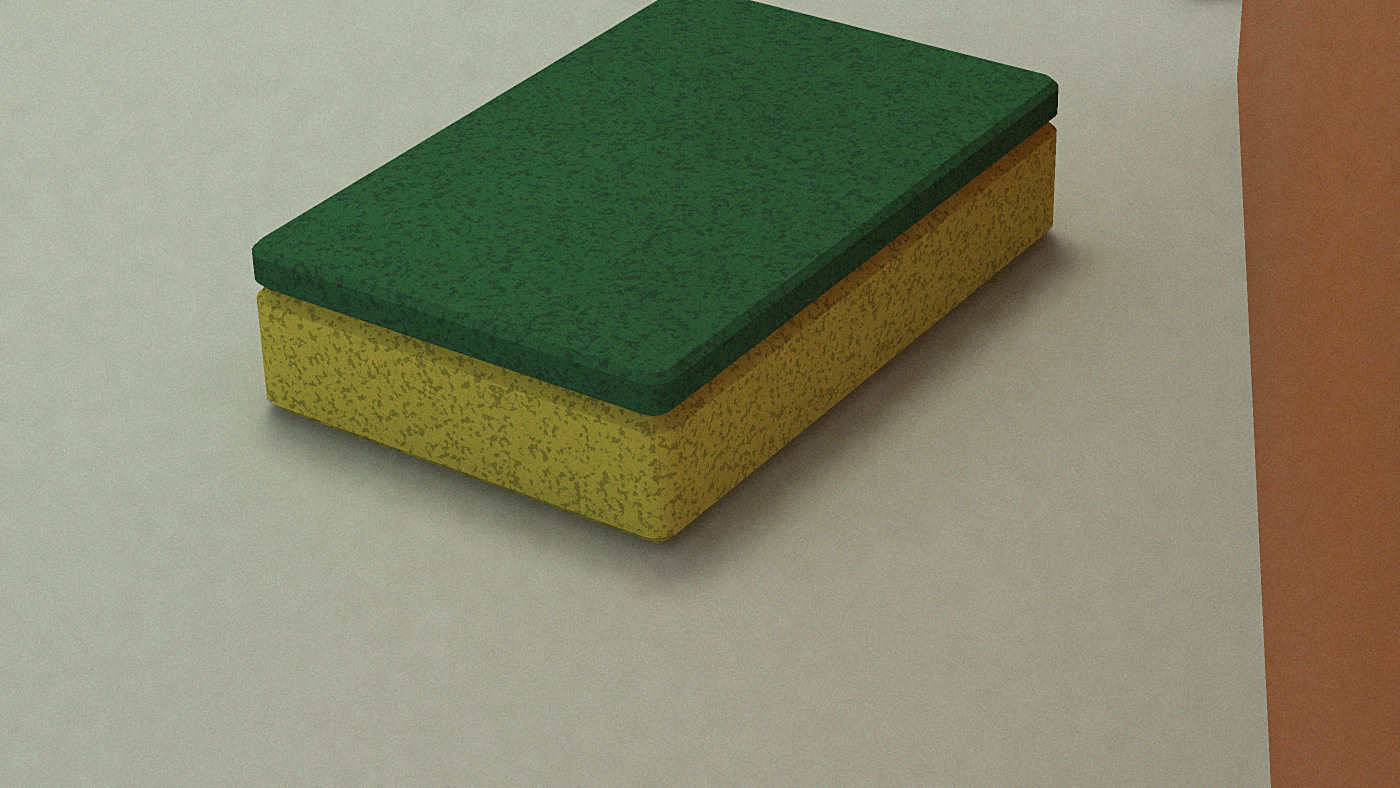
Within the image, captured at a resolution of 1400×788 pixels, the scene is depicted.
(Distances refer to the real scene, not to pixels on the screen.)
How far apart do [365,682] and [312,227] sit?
0.073m

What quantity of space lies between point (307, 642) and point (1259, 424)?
0.124 metres

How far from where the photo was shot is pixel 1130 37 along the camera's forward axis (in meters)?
0.529

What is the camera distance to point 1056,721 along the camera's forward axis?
0.366 metres

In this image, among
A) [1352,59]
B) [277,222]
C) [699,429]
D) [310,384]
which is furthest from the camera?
[277,222]

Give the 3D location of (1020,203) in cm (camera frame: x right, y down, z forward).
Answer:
(4.6, -2.7, 45.6)

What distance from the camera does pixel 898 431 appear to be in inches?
16.62

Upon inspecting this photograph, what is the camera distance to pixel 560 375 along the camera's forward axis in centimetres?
39.4

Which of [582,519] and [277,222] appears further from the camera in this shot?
[277,222]

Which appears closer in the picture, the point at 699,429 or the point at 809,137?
the point at 699,429

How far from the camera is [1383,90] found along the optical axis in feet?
0.849

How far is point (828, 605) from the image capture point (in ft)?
1.271

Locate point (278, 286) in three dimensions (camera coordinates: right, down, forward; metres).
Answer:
(-0.055, -0.014, 0.416)

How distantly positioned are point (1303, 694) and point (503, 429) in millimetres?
126

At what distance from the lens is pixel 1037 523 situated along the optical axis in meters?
0.402

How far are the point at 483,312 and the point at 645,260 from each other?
0.95 inches

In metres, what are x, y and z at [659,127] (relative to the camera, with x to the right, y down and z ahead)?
(-0.006, -0.037, 0.445)

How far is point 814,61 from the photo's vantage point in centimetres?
46.3

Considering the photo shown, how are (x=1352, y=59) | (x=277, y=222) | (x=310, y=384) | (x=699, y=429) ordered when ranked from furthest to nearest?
(x=277, y=222) → (x=310, y=384) → (x=699, y=429) → (x=1352, y=59)

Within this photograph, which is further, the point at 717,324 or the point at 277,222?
the point at 277,222

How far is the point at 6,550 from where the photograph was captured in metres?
0.402

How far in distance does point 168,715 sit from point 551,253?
3.23 inches

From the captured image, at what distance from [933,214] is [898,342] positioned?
0.060 feet
